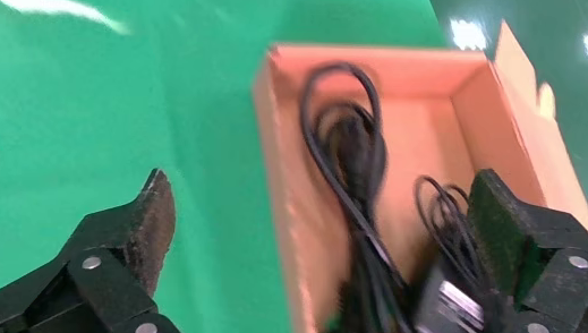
How far away from the viewer does the point at [402, 228] sit, in cm?
That's 35.7 centimeters.
Estimate the camera's range to the power adapter at [444, 310]. Report lengths in cm.
31.0 centimeters or so.
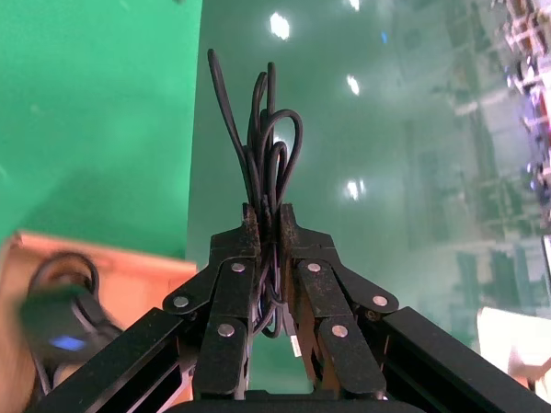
How far away from the viewer does the point at [88, 140] sit, in cm?
That's 39.4 centimeters.
Estimate the camera's range to the point at [77, 76]. Report lengths in cm.
39.7 centimeters or so.
